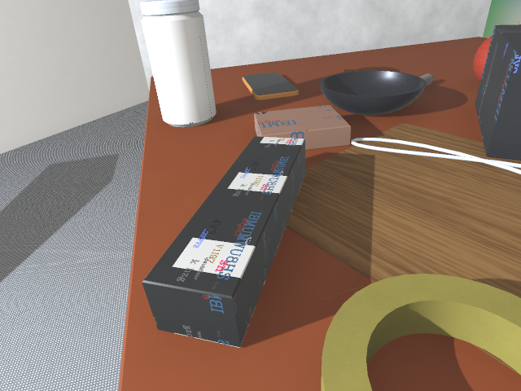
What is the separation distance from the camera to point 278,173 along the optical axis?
0.838 ft

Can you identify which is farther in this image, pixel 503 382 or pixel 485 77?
pixel 485 77

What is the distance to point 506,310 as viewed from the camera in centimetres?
15.8

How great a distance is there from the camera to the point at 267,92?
0.548 meters

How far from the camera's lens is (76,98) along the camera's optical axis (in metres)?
3.260

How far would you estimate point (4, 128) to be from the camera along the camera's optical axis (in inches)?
111.67

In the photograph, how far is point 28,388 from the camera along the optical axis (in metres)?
1.123

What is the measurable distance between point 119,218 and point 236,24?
58.14 inches

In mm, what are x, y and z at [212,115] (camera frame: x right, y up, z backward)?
(-65, 107, -469)

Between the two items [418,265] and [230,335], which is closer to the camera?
[230,335]

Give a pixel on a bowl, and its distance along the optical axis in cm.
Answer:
(372, 87), 51.0 cm

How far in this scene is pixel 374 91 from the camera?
507 mm

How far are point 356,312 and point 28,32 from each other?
353.2 cm

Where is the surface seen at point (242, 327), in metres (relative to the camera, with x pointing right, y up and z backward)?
(-0.009, -0.067, -0.178)

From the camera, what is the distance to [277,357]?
0.566ft

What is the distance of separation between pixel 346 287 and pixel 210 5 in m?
0.680

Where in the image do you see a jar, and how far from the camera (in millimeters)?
(179, 60), 414 millimeters

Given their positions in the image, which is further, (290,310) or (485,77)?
(485,77)

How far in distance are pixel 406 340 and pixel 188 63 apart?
0.370 m
